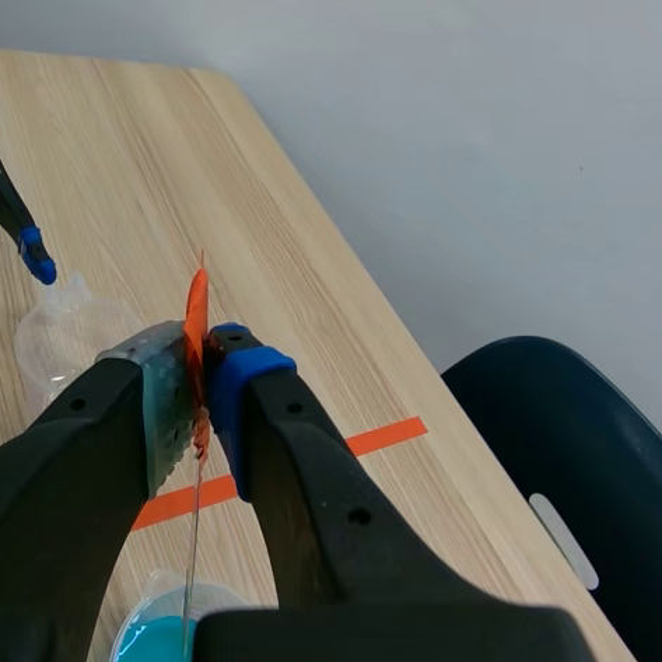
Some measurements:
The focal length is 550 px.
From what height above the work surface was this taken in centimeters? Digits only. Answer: 41.8
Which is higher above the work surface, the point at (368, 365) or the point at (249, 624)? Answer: point at (249, 624)
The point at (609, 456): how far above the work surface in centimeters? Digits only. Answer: 4.0
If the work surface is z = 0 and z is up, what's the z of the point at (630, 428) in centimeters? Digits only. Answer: 6.5
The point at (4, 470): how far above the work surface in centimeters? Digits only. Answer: 34.6
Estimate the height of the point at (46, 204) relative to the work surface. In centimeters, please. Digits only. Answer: 0.0
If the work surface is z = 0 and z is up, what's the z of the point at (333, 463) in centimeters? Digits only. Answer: 35.6
